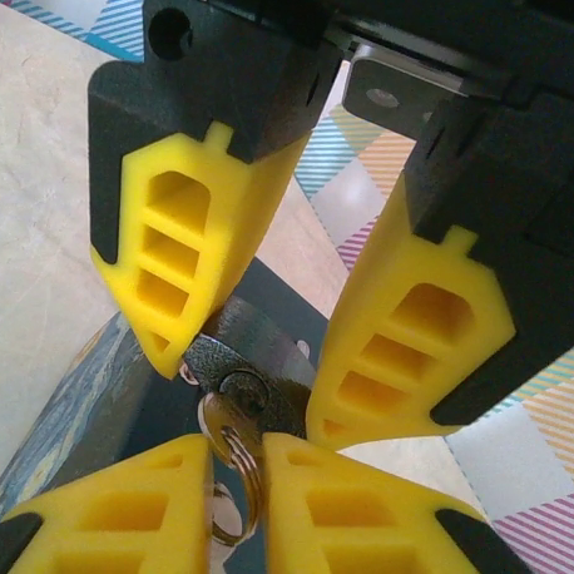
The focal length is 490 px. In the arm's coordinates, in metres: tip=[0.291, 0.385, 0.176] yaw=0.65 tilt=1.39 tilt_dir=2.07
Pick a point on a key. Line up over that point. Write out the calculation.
Key: at (232, 426)
Spot straight below the gripper: (236, 460)
Gap right in the picture ~ 0.000 m
Gap up in the picture ~ 0.009 m
Picture right, in the arm's axes = (cos(yaw), sin(yaw)) = (cos(0.65), sin(0.65)) = (0.796, 0.605)
Picture up, in the arm's axes = (-sin(yaw), cos(yaw)) = (-0.605, 0.796)
Move = gap right * picture right + gap up * picture up = 0.000 * (0.796, 0.605) + 0.009 * (-0.605, 0.796) = (-0.005, 0.007) m
Goal = tip + move = (0.291, 0.385) + (-0.005, 0.007) = (0.286, 0.392) m
Distance to move = sqrt((-0.005)**2 + 0.007**2) = 0.009 m
Lined up already (within 0.02 m)? 0.009 < 0.02, so yes
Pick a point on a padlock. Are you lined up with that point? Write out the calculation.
Padlock: at (266, 367)
Spot straight below the gripper: (236, 460)
Gap right in the picture ~ 0.001 m
Gap up in the picture ~ 0.017 m
Picture right, in the arm's axes = (cos(yaw), sin(yaw)) = (cos(0.65), sin(0.65)) = (0.796, 0.605)
Picture up, in the arm's axes = (-sin(yaw), cos(yaw)) = (-0.605, 0.796)
Move = gap right * picture right + gap up * picture up = 0.001 * (0.796, 0.605) + 0.017 * (-0.605, 0.796) = (-0.009, 0.014) m
Goal = tip + move = (0.291, 0.385) + (-0.009, 0.014) = (0.282, 0.399) m
Distance to move = sqrt((-0.009)**2 + 0.014**2) = 0.017 m
Lined up (within 0.02 m)? 0.017 < 0.02, so yes
